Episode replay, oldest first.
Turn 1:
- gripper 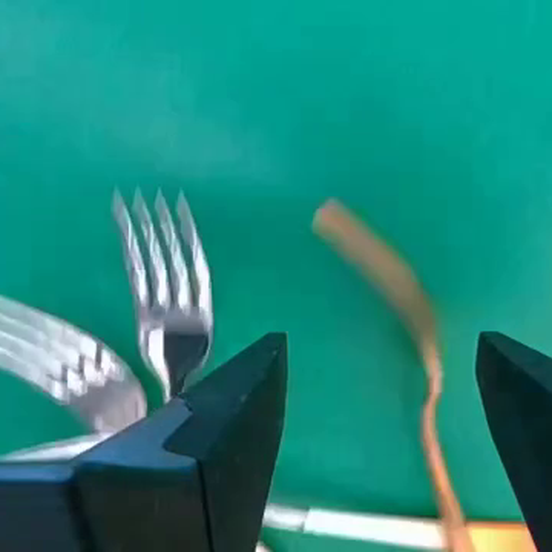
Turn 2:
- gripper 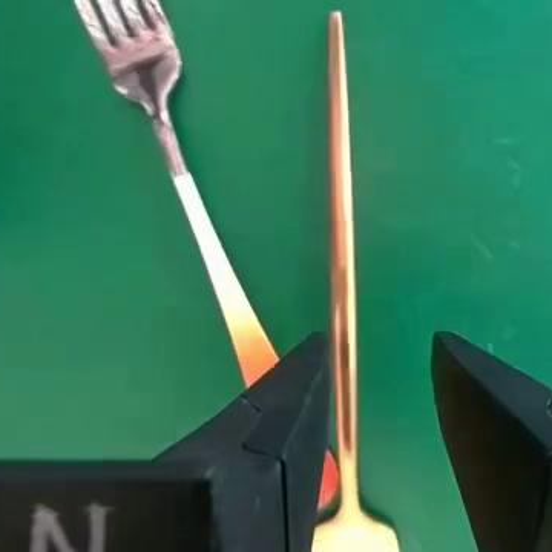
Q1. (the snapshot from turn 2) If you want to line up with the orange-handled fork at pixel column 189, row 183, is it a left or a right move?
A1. Left

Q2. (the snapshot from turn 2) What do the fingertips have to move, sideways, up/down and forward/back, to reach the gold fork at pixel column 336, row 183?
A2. Left: 0.5 inches; up: 1.2 inches; forward: 1.5 inches

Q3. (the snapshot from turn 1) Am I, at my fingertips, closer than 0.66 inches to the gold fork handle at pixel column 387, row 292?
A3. No

